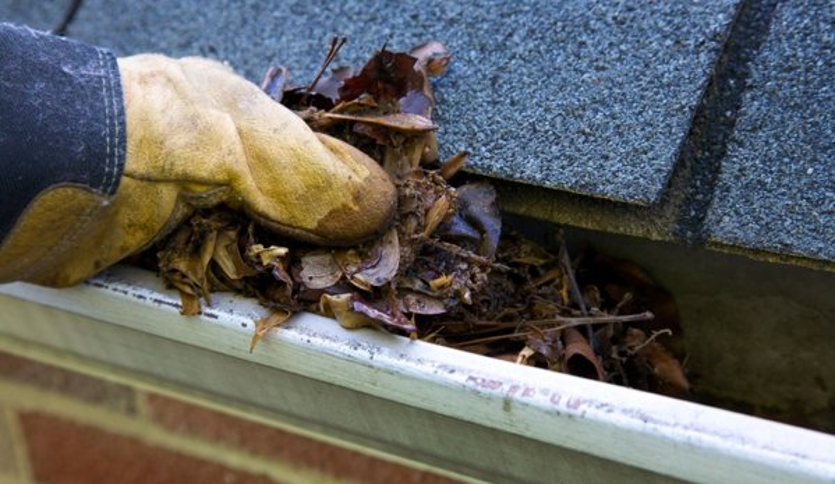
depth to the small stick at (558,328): 50.8 cm
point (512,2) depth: 56.0 cm
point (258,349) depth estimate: 50.3 cm
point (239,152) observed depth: 48.5 cm
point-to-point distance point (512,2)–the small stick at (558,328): 18.0 cm
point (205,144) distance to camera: 48.4 cm
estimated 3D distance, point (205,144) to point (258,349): 10.2 cm
